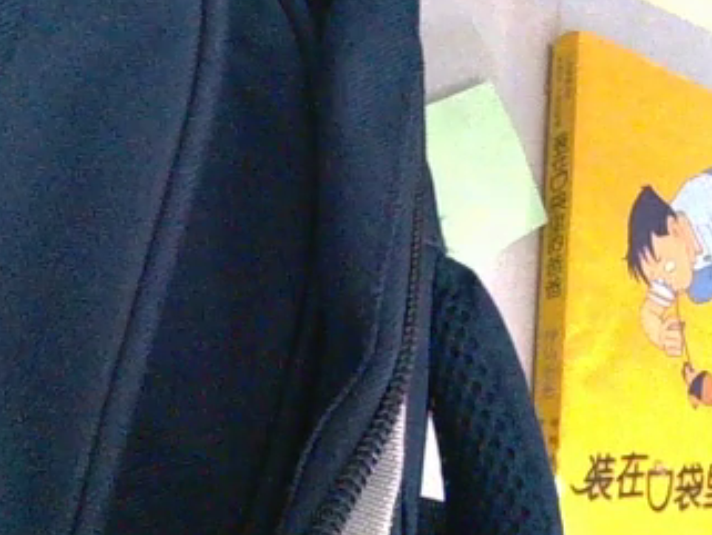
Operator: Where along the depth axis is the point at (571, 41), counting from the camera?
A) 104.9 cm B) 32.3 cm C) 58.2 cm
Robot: B)
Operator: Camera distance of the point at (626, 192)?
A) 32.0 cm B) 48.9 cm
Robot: A)
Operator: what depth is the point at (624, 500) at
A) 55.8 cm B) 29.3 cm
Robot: B)
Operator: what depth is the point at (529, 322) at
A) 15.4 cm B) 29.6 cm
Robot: B)
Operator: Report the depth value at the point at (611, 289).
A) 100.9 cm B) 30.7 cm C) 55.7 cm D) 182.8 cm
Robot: B)
